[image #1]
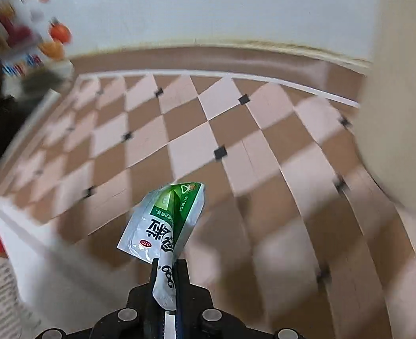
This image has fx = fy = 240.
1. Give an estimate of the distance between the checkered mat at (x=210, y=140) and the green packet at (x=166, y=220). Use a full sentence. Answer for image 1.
The actual distance between the checkered mat at (x=210, y=140) and the green packet at (x=166, y=220) is close to 12.2 cm.
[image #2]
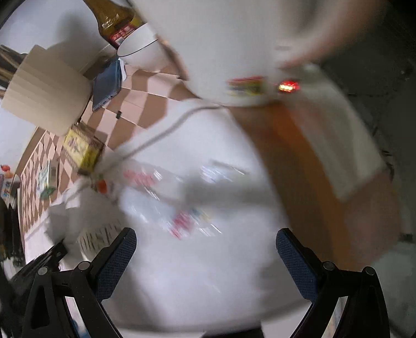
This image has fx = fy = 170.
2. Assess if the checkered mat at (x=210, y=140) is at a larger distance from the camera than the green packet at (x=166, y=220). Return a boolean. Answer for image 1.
true
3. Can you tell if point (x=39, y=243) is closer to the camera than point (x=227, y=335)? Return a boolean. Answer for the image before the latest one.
false
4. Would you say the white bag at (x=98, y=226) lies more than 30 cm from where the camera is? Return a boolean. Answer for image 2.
false
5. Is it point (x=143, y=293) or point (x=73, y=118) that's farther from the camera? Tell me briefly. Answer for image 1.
For point (x=143, y=293) versus point (x=73, y=118), the deeper object is point (x=73, y=118).
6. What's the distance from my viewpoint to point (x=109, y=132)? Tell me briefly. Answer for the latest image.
Point (x=109, y=132) has a depth from the camera of 21.5 cm.
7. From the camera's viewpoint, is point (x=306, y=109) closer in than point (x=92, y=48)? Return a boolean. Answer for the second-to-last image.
true
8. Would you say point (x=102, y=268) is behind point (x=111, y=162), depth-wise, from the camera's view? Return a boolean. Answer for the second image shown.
false
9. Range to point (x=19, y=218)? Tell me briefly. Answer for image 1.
The range from the camera to point (x=19, y=218) is 21.9 cm.
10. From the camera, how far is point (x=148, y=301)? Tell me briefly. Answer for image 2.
The z-distance from the camera to point (x=148, y=301) is 13.8 cm.
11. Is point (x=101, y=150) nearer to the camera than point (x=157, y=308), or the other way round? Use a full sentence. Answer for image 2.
Between point (x=157, y=308) and point (x=101, y=150), the one more in the foreground is point (x=157, y=308).
